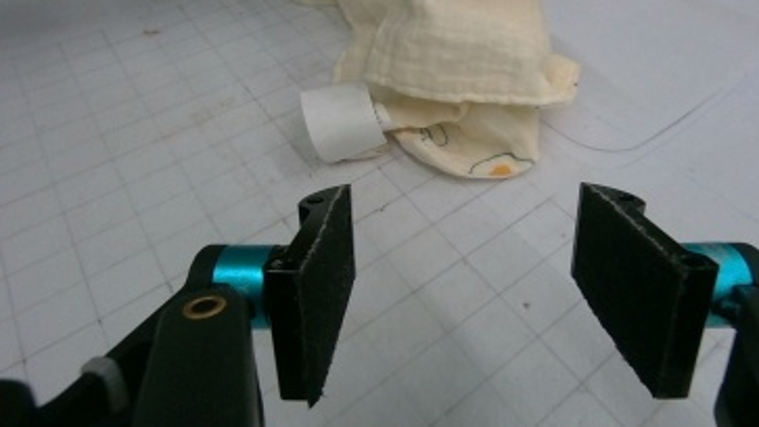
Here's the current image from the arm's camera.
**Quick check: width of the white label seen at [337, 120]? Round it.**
3cm

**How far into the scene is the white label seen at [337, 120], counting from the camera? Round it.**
20cm

